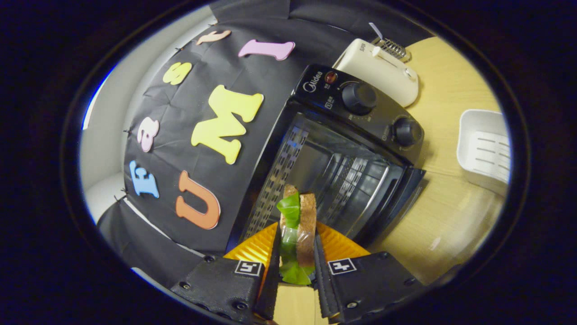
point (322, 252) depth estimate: 3.2 inches
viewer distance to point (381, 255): 2.3 inches
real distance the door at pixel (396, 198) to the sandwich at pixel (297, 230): 4.9 inches
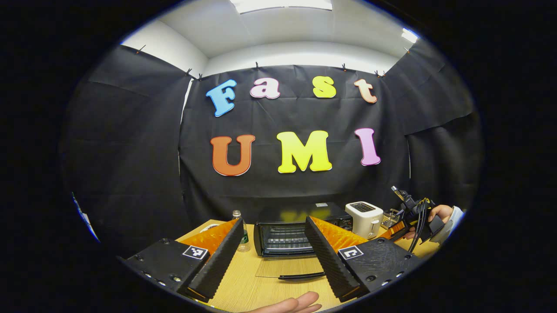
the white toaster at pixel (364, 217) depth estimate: 15.3 inches
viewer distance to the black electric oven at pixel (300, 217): 16.3 inches
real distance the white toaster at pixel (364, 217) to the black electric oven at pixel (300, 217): 9.7 inches
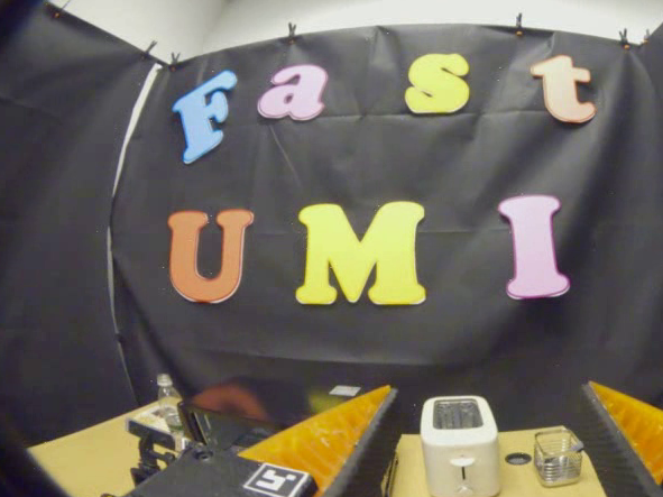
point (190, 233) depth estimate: 43.4 inches
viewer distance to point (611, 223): 29.7 inches
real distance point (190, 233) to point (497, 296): 36.8 inches
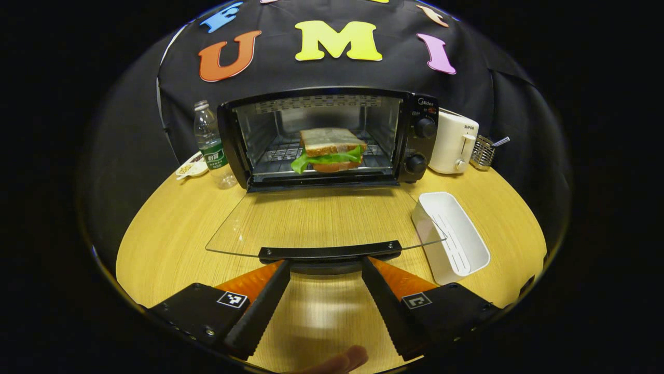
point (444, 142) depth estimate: 10.2 inches
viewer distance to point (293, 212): 9.9 inches
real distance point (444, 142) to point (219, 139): 17.2 inches
